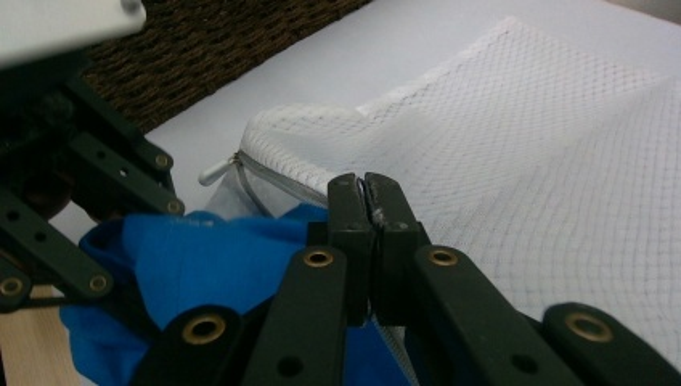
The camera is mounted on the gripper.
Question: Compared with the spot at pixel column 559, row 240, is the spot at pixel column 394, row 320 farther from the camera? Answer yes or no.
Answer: No.

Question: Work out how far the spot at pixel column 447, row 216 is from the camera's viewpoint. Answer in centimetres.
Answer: 22.1 centimetres.

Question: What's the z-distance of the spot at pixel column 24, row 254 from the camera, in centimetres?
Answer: 11.5 centimetres.

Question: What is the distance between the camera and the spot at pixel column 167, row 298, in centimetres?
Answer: 9.7 centimetres.

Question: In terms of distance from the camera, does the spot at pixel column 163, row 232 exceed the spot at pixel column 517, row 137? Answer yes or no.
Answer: No.

